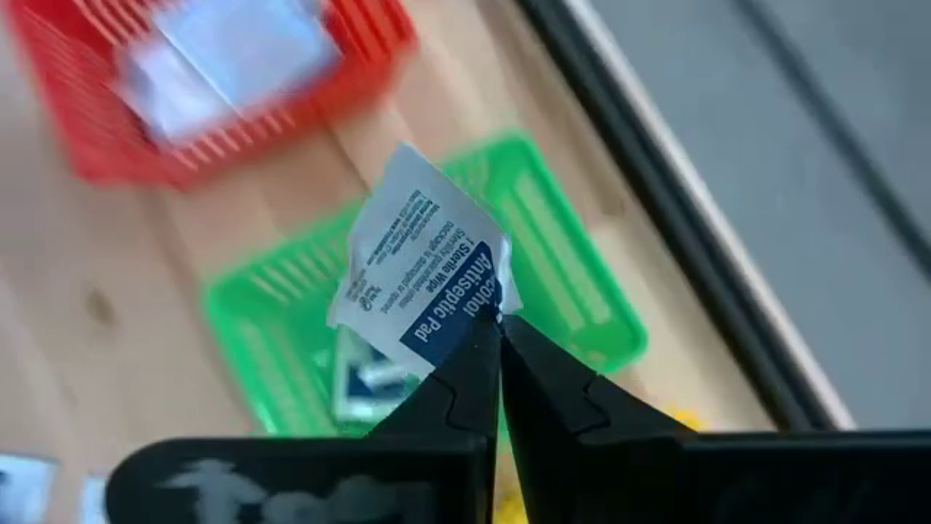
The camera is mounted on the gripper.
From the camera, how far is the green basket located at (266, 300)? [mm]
About 218 mm.
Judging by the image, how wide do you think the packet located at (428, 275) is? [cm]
About 3.9 cm.
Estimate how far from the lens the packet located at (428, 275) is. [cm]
About 10.9 cm.
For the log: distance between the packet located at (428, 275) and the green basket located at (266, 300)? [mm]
About 138 mm.
